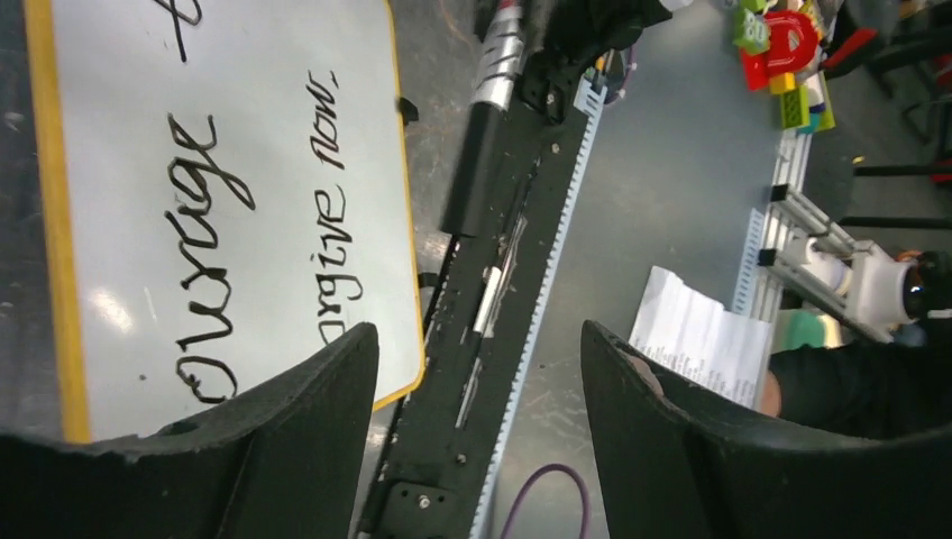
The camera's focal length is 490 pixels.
Which side of the fingers is the whiteboard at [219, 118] on, and how far over, in mm? Reply in plain English.
Answer:
131 mm to the left to line up with the whiteboard.
How far ahead along the tool axis is the whiteboard from the TCP, in mm? Tell me briefly.
Answer:
135 mm.
